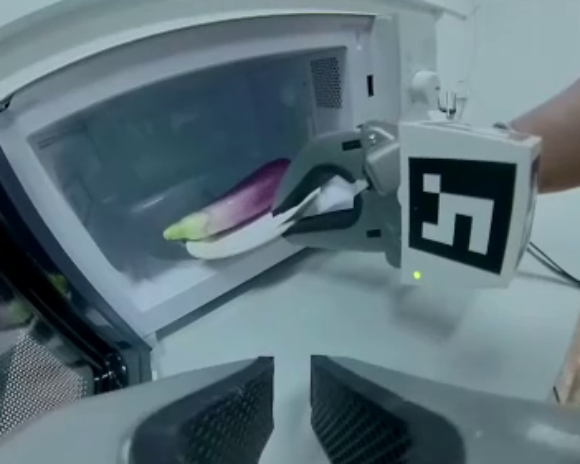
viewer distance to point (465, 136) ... 3.5 inches
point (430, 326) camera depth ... 8.3 inches
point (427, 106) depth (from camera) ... 9.9 inches
